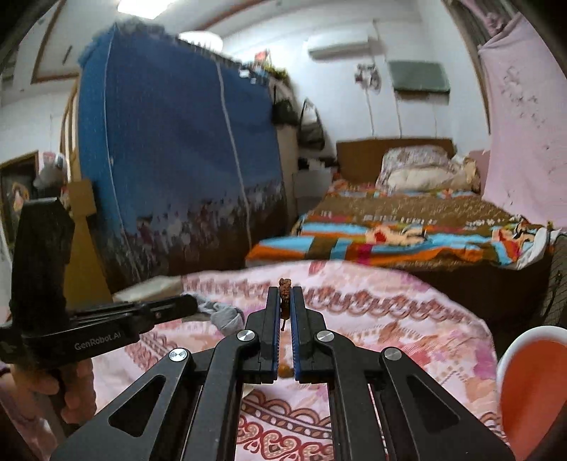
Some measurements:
Give me the depth of the spot at pixel <313, 77>. Roughly is fine. -> 2160 mm
What is the depth separation between the spot at pixel <369, 263> and the spot at pixel <176, 207>, the farther of the two? Roughly is fine. -> 303 mm
Check which of the spot at pixel <145, 268> and the spot at pixel <234, 127> is farther from the camera. -> the spot at pixel <234, 127>
So how far away from us is the spot at pixel <211, 267> in this picture? Roughly is fine. -> 1076 mm
Camera-to-spot at pixel <234, 187> range? Roughly is fine. -> 1249 mm
